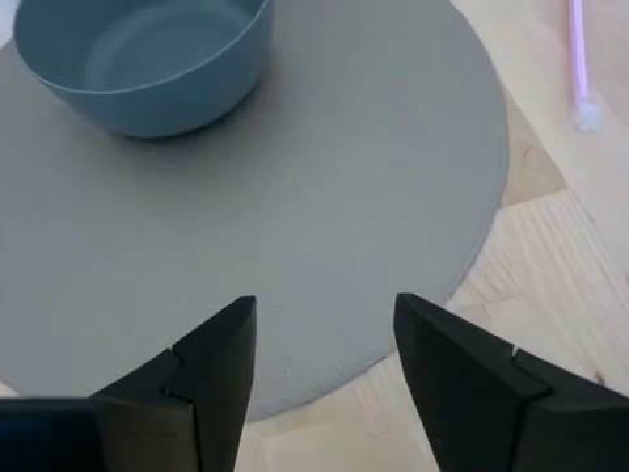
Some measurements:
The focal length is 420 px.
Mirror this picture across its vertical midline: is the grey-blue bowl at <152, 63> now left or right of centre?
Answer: right
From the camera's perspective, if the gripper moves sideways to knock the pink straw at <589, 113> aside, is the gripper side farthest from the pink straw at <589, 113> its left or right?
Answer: left
